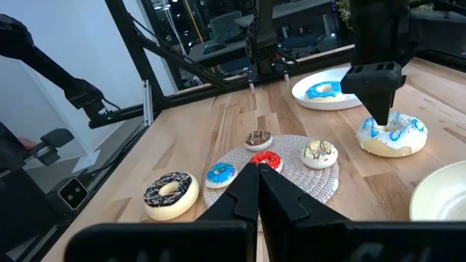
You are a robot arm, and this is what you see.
Query: How far would my fingertips travel in a straight line to get to the blue donut @ <222, 171>? A rough figure will do. Spell it out.
Result: Twenty-four centimetres
